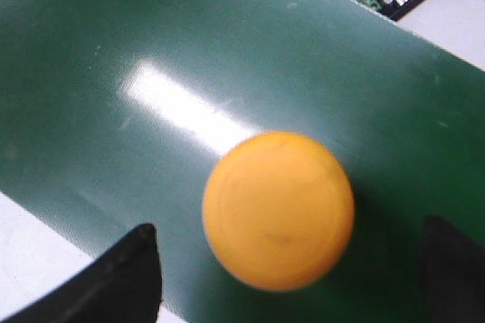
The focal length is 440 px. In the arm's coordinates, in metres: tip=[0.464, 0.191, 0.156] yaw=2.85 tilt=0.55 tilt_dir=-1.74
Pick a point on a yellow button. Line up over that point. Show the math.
Yellow button: at (278, 202)
Going straight down, the gripper lands at: (298, 255)
Error right in the picture: about -0.005 m
Error up in the picture: about 0.013 m
Picture right, in the arm's axes = (cos(yaw), sin(yaw)) = (cos(2.85), sin(2.85)) = (-0.958, 0.287)
Picture up, in the arm's axes = (-sin(yaw), cos(yaw)) = (-0.287, -0.958)
Move = error right * picture right + error up * picture up = -0.005 * (-0.958, 0.287) + 0.013 * (-0.287, -0.958) = (0.001, -0.014) m
New position = tip + move = (0.464, 0.191) + (0.001, -0.014) = (0.465, 0.177) m
Length of the move = sqrt(0.001^2 + (-0.014)^2) = 0.014 m
Lined up before the move (within 0.02 m)? 0.014 < 0.02, so yes
